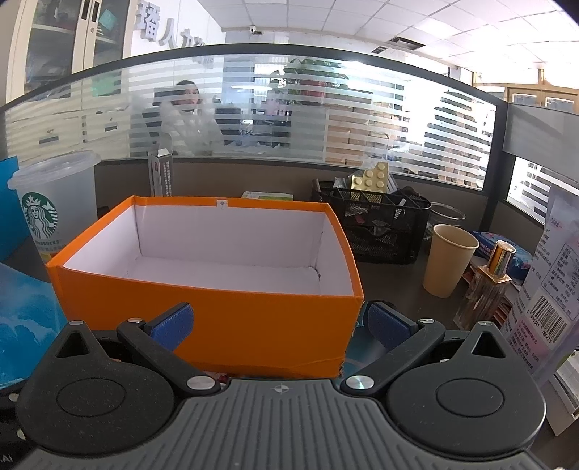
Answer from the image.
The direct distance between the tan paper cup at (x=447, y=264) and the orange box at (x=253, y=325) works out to 0.29 m.
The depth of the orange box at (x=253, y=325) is 0.20 m.
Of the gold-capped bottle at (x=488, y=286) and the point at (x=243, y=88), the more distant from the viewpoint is the point at (x=243, y=88).
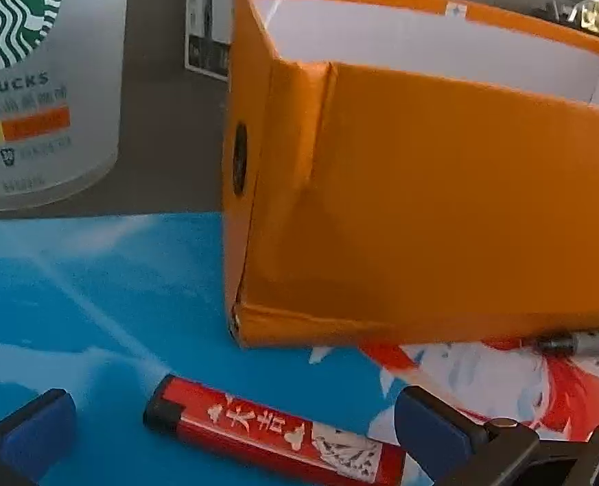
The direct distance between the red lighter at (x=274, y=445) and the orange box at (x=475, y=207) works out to 0.09 m.
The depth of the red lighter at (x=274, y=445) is 0.14 m.
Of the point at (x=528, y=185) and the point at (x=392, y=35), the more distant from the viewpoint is the point at (x=392, y=35).
